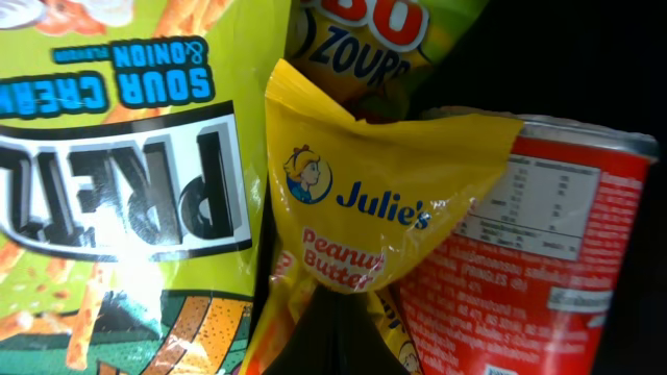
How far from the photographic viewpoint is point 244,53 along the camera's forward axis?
8.3cm

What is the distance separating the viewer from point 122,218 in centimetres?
8.4

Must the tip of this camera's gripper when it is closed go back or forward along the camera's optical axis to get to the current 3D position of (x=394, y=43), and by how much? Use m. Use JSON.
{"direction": "forward", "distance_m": 0.024}

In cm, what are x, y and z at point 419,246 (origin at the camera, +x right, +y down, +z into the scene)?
(2.2, 1.5, 8.5)

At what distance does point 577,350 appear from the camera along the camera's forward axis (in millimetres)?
90

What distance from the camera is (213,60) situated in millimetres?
81

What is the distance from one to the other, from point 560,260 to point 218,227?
88 mm

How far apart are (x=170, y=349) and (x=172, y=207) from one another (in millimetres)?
41

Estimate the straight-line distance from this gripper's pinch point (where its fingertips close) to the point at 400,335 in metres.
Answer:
0.025

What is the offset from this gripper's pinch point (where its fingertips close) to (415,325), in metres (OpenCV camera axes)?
(0.026, 0.008, 0.008)

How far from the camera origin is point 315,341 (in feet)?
0.214

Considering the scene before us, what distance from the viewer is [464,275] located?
0.093 metres

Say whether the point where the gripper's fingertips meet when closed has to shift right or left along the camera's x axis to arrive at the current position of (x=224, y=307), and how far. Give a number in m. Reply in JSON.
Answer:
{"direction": "left", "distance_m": 0.029}

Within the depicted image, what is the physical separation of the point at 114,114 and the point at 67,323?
0.058 meters

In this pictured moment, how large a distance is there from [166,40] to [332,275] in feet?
0.228

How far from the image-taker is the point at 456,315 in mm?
94

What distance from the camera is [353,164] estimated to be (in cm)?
8.2

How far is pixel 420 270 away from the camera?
10.2cm

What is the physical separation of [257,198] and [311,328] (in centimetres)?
3.5

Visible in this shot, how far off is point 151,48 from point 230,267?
0.188 feet

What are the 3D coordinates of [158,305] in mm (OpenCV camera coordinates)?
(-46, 32, 90)

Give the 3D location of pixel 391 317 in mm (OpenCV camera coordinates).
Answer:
(18, 40, 102)
